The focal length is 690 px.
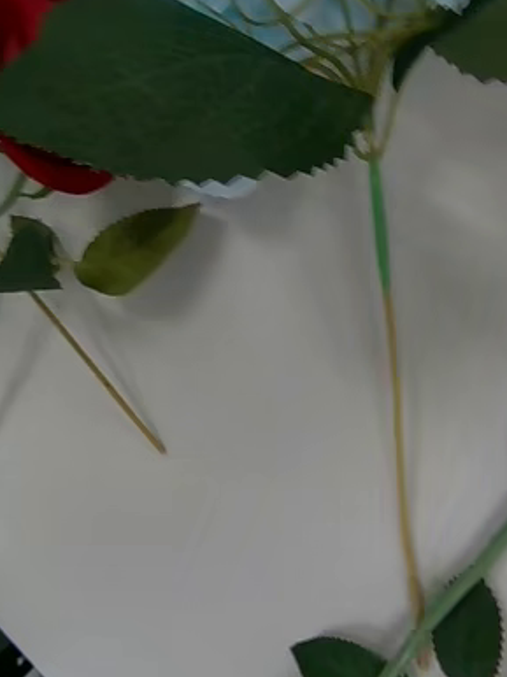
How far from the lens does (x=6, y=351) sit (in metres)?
0.393

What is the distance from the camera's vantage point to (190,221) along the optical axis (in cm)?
29.1

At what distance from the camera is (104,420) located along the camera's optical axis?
1.185 feet

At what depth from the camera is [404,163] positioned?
25.0 cm

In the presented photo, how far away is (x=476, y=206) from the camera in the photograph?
24.0 centimetres

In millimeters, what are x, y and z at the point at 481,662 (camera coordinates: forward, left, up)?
(271, -85, -121)

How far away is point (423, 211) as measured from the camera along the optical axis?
0.251 m

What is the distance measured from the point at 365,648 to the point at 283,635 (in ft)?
0.135

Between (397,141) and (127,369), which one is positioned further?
(127,369)

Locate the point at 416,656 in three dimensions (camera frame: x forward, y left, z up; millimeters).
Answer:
(289, -65, -126)

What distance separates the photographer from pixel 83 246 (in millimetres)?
345

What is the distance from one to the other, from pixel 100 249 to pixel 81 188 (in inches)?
2.01

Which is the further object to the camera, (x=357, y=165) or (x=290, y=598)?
(x=290, y=598)

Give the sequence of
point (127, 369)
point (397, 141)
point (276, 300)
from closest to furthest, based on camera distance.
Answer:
point (397, 141)
point (276, 300)
point (127, 369)

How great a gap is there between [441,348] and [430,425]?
0.031 meters

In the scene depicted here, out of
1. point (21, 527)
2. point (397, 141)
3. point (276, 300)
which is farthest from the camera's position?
point (21, 527)

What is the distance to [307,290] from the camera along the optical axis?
0.928 feet

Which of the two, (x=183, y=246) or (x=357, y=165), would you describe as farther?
(x=183, y=246)

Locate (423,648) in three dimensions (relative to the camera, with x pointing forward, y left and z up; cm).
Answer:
(28.6, -6.7, -12.2)

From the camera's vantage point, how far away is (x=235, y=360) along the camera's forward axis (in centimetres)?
30.9

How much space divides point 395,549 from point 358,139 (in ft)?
0.536

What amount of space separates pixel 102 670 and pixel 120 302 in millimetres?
211

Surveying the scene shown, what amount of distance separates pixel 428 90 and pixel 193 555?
0.239 meters
